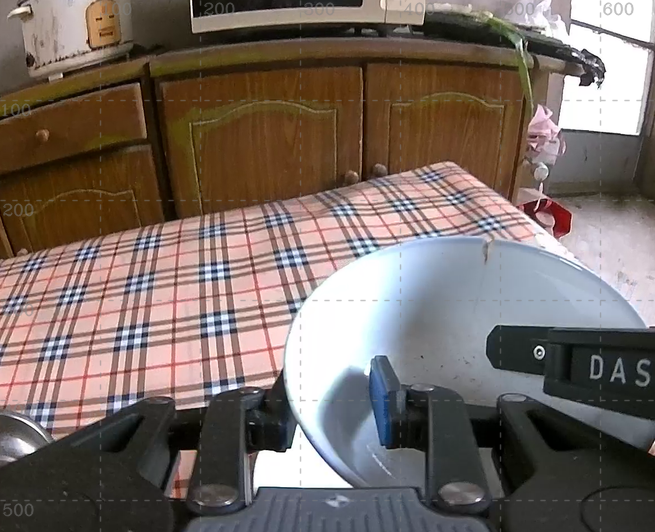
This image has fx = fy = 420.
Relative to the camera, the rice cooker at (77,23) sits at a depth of 62.4 centimeters.
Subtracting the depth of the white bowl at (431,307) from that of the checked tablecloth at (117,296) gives 29.3 centimeters.
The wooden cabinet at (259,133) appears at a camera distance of 70.8 centimeters.
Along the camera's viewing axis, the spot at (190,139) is 68.5 centimeters out.
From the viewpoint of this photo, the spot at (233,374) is 37.2 centimeters away.
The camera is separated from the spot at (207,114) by 66.9 centimeters.
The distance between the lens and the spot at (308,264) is 51.2 centimeters.
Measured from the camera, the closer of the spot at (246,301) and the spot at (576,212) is the spot at (246,301).
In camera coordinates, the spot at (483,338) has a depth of 16.8 centimeters.
